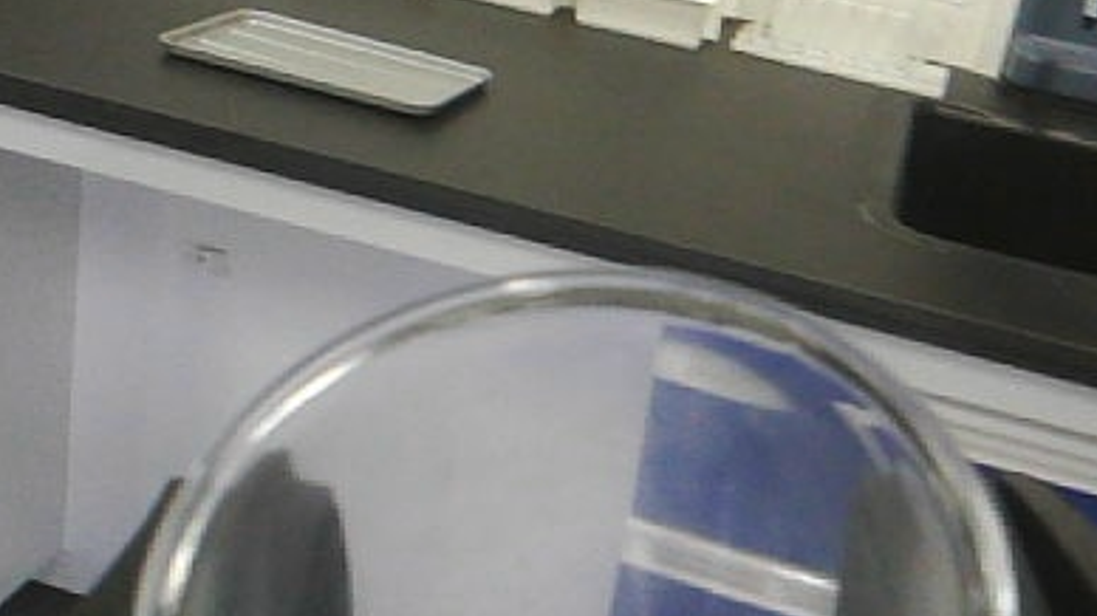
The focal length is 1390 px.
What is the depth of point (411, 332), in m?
0.11
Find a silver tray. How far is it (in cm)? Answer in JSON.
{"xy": [357, 69], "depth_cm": 113.0}
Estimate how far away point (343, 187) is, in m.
0.96
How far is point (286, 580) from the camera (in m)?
0.11
